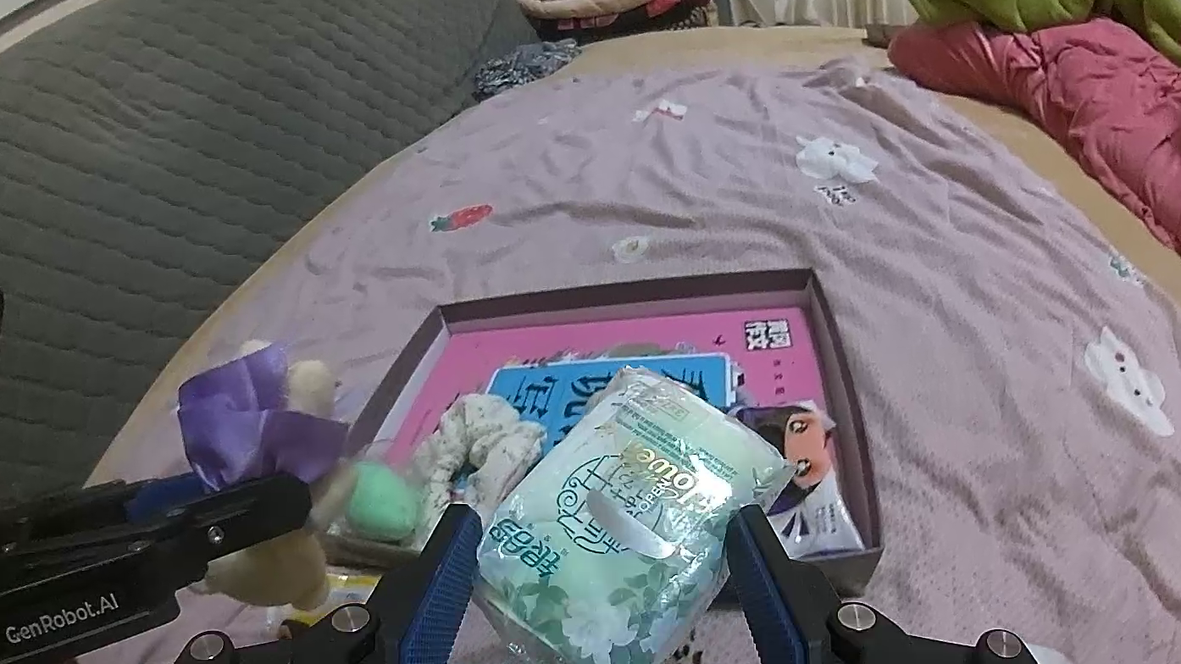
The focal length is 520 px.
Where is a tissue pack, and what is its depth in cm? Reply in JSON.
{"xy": [601, 557], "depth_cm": 11.3}
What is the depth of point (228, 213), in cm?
60.3
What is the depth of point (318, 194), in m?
0.776
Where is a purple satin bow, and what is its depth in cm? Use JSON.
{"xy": [238, 427], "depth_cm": 13.0}
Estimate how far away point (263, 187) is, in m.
0.664
